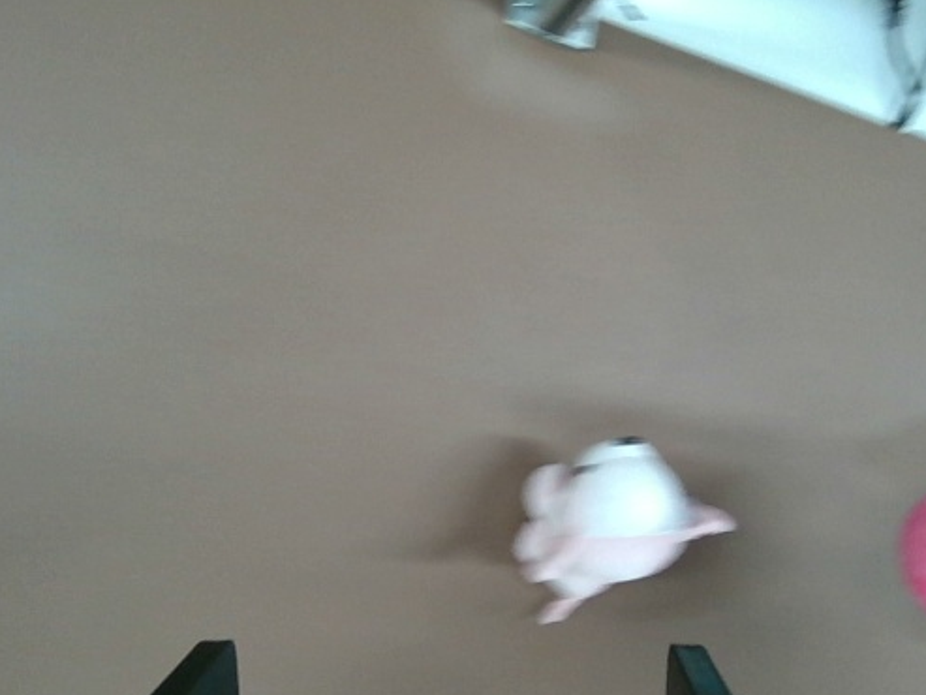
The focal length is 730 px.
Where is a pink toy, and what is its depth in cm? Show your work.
Position in the image: (615, 517)
Edges: (580, 458), (640, 578)
Size in pixels = √((640 - 580)² + (578 - 458)²) = 134 px
Actual size ≈ 10.3 cm
Depth = focal length · actual size / size in pixels = 730 · 10.3 / 134 = 56.1 cm
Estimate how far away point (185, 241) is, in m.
0.594
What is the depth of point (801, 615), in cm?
79.0
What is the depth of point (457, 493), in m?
0.671
